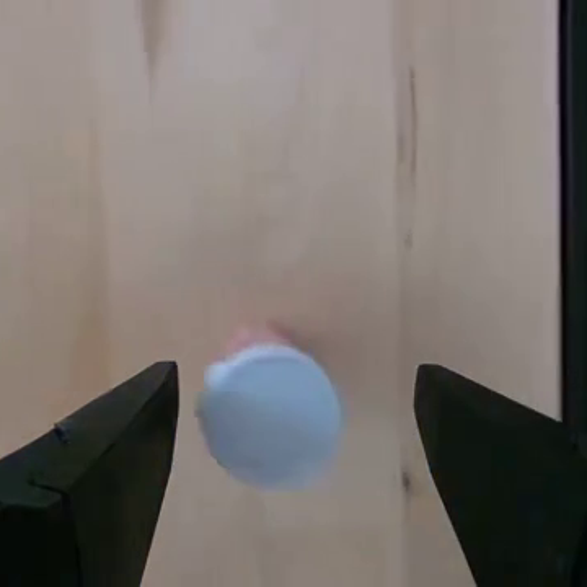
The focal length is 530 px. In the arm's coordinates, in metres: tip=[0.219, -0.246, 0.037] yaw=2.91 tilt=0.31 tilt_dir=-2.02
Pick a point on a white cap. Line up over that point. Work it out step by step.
White cap: pixel (269, 418)
Going straight down, the gripper lands at: (308, 389)
Gap right in the picture ≈ -0.009 m
Gap up in the picture ≈ -0.003 m
Picture right, in the arm's axes = (cos(yaw), sin(yaw)) = (cos(2.91), sin(2.91)) = (-0.973, 0.230)
Picture up, in the arm's axes = (-sin(yaw), cos(yaw)) = (-0.230, -0.973)
Move = gap right · picture right + gap up · picture up = -0.009 · (-0.973, 0.230) + (-0.003) · (-0.230, -0.973) = (0.009, 0.001) m
Goal = tip + move = (0.219, -0.246) + (0.009, 0.001) = (0.228, -0.245) m
Length of the move = √(0.009² + 0.001²) = 0.009 m
Lined up already (within 0.02 m)? 0.009 < 0.02, so yes
